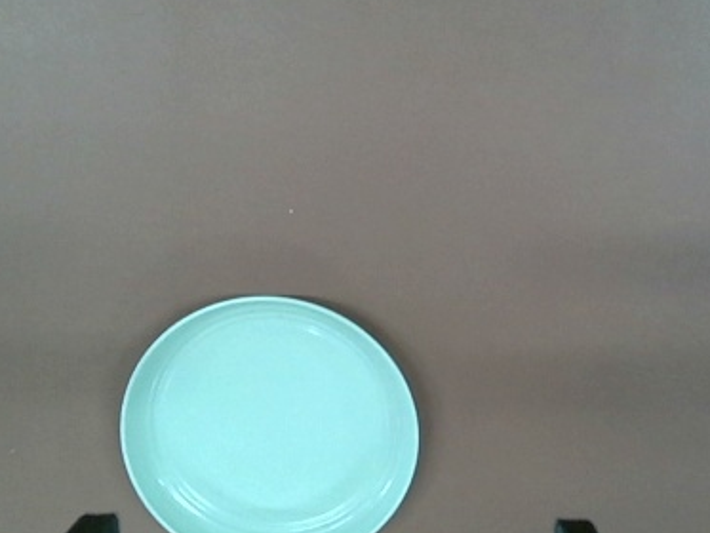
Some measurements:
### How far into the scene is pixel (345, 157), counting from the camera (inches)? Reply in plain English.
That's 18.6 in.

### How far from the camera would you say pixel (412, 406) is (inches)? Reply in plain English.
That's 19.0 in.

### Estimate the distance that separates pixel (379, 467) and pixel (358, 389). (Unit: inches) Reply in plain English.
2.3 in or so.

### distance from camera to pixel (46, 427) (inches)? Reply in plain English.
Approximately 20.6 in.

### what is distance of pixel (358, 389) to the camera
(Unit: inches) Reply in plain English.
Close to 19.8 in.

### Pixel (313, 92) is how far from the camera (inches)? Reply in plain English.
Estimated at 18.3 in.

